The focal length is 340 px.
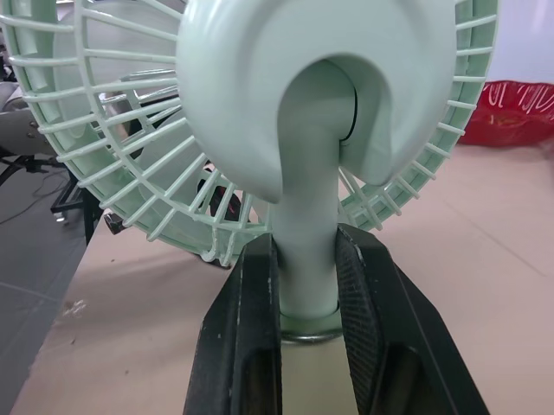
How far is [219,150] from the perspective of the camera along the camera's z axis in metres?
0.060

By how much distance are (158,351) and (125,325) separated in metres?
0.045

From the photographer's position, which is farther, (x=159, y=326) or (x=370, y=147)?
(x=159, y=326)

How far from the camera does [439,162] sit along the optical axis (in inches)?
4.70

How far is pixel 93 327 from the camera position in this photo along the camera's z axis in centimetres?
26.6

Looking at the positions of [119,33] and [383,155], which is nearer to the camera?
[383,155]

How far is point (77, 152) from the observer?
3.56 inches

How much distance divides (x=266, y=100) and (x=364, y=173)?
1.08 inches

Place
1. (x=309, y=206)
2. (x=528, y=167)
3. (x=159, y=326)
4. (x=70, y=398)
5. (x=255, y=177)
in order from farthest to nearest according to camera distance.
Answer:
(x=528, y=167), (x=159, y=326), (x=70, y=398), (x=309, y=206), (x=255, y=177)

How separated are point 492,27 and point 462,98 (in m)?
0.022

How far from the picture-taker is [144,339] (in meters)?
0.249

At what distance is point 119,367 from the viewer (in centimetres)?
23.0

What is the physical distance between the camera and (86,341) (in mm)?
255

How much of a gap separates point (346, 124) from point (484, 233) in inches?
11.28

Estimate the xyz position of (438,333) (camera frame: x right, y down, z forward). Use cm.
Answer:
(3.0, 2.3, 6.2)

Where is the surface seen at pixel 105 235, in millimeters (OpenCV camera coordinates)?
(-200, 32, 385)

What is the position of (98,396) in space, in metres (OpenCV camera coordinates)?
(-0.116, 0.121, 0.214)

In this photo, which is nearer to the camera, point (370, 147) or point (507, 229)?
point (370, 147)

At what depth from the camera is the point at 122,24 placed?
8.0cm

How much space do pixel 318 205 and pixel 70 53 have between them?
0.073 metres

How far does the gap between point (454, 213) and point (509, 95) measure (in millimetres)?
354

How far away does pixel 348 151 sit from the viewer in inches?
3.00

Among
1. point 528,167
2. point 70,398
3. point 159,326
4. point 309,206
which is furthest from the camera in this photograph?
point 528,167
